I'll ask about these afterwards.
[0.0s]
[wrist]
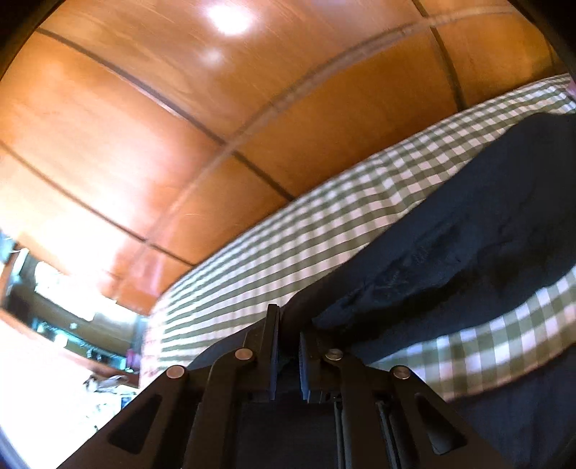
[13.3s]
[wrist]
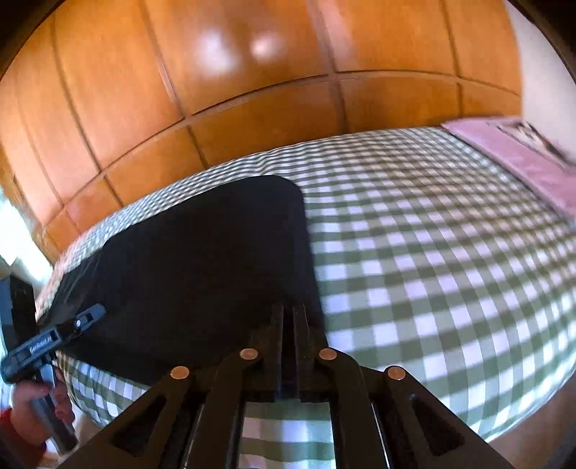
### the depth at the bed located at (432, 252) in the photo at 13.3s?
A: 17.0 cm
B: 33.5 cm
A: 17.0 cm

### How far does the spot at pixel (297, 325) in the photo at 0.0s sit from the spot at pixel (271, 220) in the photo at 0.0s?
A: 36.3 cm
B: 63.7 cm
A: 36.3 cm

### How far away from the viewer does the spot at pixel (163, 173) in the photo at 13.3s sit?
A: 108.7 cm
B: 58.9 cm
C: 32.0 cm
B: 58.9 cm

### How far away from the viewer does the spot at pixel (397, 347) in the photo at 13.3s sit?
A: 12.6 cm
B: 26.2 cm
A: 12.6 cm

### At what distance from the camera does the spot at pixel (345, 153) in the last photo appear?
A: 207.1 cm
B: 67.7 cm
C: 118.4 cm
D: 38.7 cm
D: 38.7 cm

